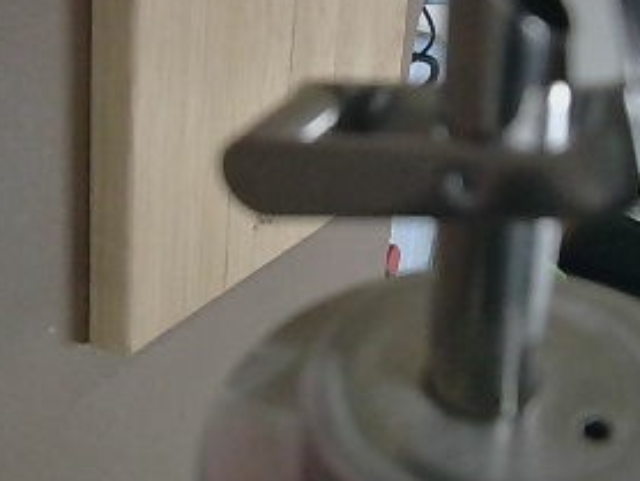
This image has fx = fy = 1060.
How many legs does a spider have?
A spider has eight legs.

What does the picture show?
A blurry close-up of a metal post with a looped metal bracket rising from a round, dull metallic top, with a light wooden panel and a grey-brown surface behind it.

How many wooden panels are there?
Just one.

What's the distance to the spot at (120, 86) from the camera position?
32.7 centimeters.

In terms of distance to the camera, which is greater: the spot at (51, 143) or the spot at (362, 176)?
The spot at (51, 143).

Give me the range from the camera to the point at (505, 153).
14.0 centimeters.

